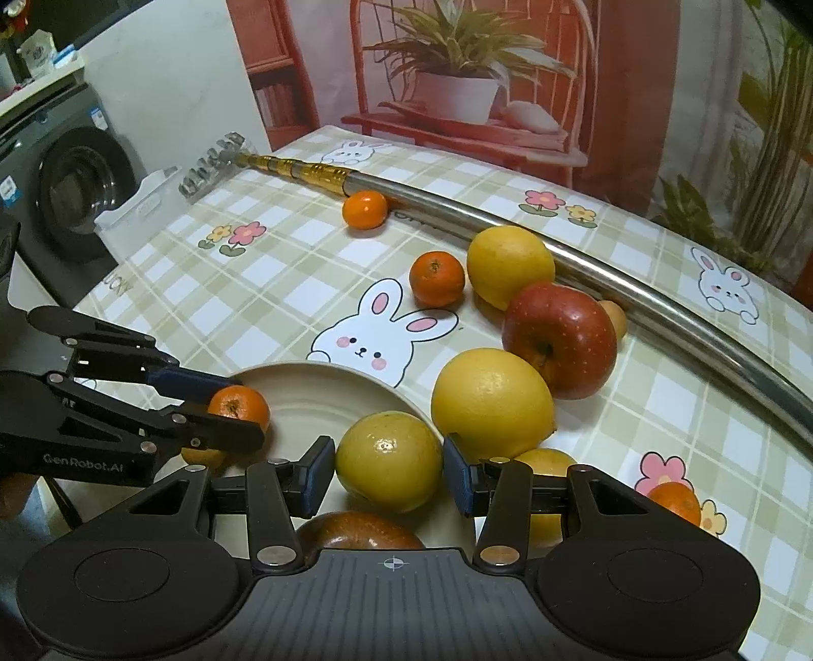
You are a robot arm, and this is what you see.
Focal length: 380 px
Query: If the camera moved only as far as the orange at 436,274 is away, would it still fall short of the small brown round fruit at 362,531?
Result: No.
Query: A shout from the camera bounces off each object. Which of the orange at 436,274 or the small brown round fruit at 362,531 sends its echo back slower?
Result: The orange.
